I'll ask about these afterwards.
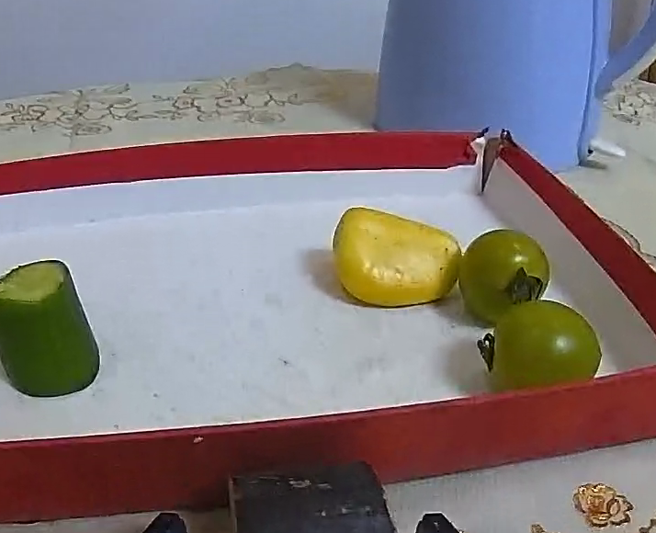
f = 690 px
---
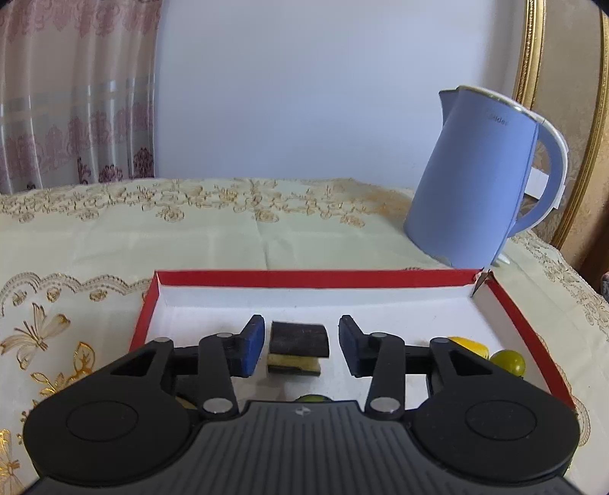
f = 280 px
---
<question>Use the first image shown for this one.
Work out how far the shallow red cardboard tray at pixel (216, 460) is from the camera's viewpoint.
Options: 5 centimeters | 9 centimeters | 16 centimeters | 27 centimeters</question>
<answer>16 centimeters</answer>
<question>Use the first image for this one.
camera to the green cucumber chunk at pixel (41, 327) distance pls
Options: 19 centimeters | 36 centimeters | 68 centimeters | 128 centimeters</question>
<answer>19 centimeters</answer>
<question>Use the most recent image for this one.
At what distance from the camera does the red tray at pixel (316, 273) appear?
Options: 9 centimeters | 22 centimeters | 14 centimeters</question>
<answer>22 centimeters</answer>
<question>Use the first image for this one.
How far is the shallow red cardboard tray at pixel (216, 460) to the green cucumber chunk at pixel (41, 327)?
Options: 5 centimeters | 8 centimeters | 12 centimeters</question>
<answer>8 centimeters</answer>
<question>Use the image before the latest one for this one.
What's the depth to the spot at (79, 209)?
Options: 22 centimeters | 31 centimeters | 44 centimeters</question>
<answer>31 centimeters</answer>
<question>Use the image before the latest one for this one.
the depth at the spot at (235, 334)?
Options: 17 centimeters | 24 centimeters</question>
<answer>24 centimeters</answer>
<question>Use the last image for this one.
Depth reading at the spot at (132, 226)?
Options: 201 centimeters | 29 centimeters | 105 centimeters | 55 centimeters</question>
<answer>29 centimeters</answer>
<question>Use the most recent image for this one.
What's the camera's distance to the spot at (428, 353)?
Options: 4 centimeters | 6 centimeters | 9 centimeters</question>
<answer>9 centimeters</answer>
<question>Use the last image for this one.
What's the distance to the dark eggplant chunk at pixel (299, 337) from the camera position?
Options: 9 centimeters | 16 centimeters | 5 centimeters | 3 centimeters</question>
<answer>16 centimeters</answer>
